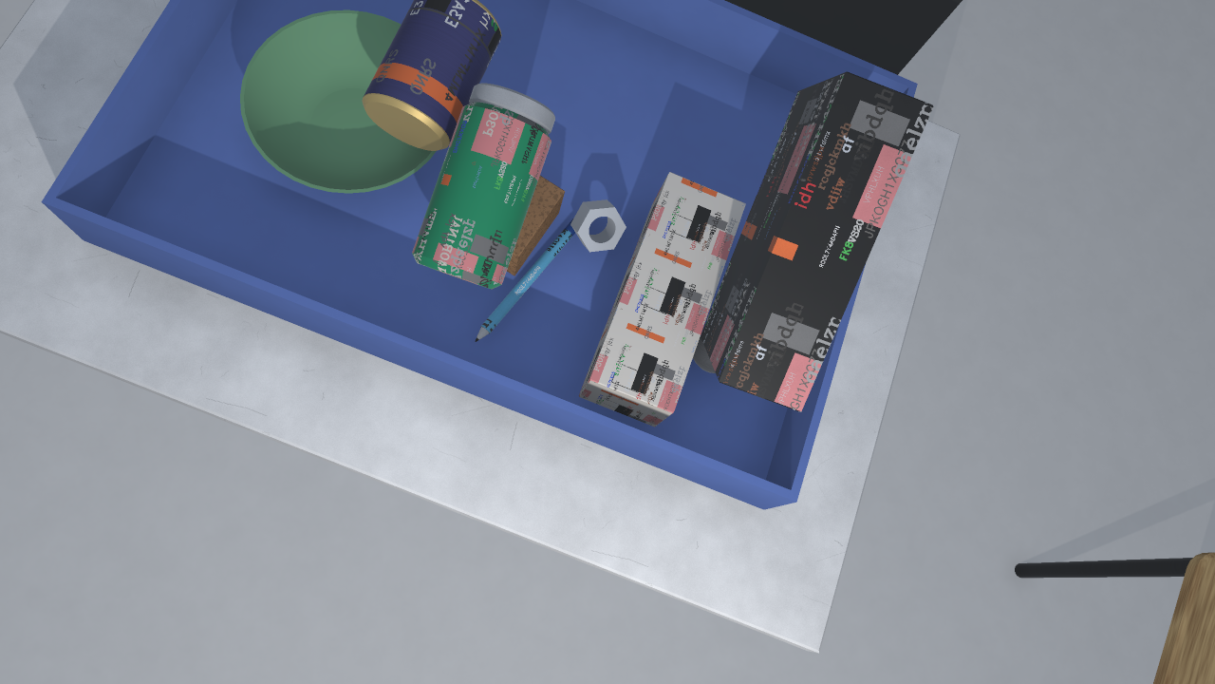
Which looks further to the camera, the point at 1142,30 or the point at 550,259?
the point at 1142,30

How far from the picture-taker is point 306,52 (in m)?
0.748

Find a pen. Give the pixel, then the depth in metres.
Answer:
(526, 281), 0.742 metres

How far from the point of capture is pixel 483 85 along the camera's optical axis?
0.646m

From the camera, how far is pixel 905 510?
5.620 ft

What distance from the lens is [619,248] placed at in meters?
0.775

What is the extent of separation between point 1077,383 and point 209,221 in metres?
1.757

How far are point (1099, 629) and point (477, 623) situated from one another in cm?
121.4

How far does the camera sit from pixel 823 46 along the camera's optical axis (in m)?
0.781

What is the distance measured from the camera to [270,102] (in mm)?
732

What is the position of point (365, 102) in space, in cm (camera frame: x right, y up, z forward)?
(-18.7, 18.5, 67.2)

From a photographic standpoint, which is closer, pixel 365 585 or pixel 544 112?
pixel 544 112

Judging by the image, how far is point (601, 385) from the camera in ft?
2.211

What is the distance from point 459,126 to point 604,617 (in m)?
1.131

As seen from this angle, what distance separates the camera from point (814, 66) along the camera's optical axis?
0.803 metres

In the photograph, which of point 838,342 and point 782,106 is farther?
point 782,106

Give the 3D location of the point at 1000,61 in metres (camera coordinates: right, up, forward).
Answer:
(0.924, 0.659, 2.045)

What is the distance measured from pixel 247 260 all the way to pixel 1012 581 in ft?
5.157

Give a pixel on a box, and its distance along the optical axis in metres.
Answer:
[663, 301], 0.698 metres
